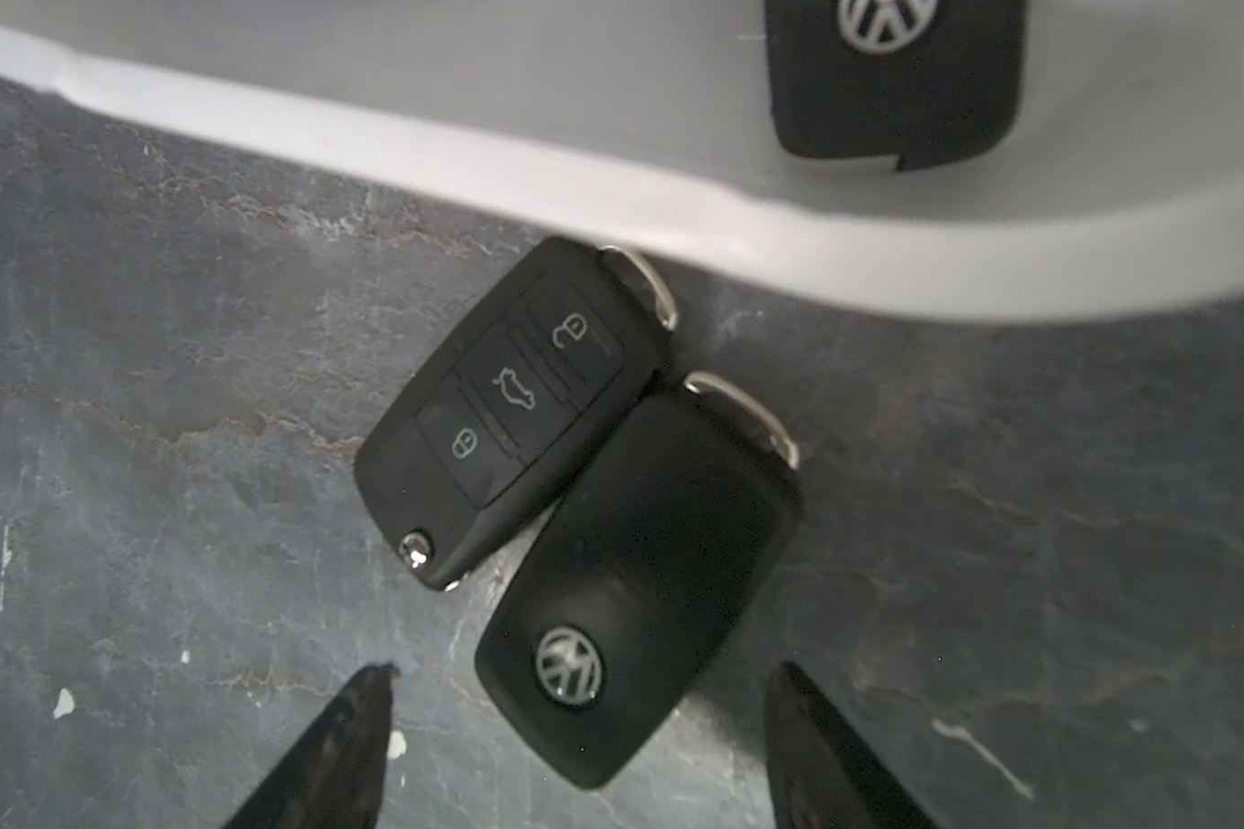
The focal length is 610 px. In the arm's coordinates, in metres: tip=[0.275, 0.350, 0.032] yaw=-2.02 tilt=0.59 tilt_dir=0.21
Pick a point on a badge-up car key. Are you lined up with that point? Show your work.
Badge-up car key: at (638, 587)
Where the gripper would land: (596, 659)
Error right in the picture ≈ 0.007 m
Error up in the picture ≈ 0.011 m
Picture right, in the arm's axes = (cos(yaw), sin(yaw)) = (cos(-2.02), sin(-2.02)) = (-0.434, -0.901)
Picture up, in the arm's axes = (-sin(yaw), cos(yaw)) = (0.901, -0.434)
Move = error right × picture right + error up × picture up = 0.007 × (-0.434, -0.901) + 0.011 × (0.901, -0.434) = (0.007, -0.011) m
Target = tip + move = (0.275, 0.350) + (0.007, -0.011) = (0.282, 0.339) m
Length of the move = √(0.007² + (-0.011)²) = 0.013 m
Lined up (within 0.02 m)? 0.013 < 0.02, so yes
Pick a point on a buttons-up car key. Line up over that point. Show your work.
Buttons-up car key: at (516, 409)
Where the gripper would land: (596, 659)
Error right in the picture ≈ -0.016 m
Error up in the picture ≈ 0.037 m
Picture right, in the arm's axes = (cos(yaw), sin(yaw)) = (cos(-2.02), sin(-2.02)) = (-0.434, -0.901)
Picture up, in the arm's axes = (-sin(yaw), cos(yaw)) = (0.901, -0.434)
Move = error right × picture right + error up × picture up = -0.016 × (-0.434, -0.901) + 0.037 × (0.901, -0.434) = (0.040, -0.002) m
Target = tip + move = (0.275, 0.350) + (0.040, -0.002) = (0.315, 0.348) m
Length of the move = √(0.040² + (-0.002)²) = 0.040 m
Already lined up (within 0.02 m)? 0.040 ≥ 0.02, so no
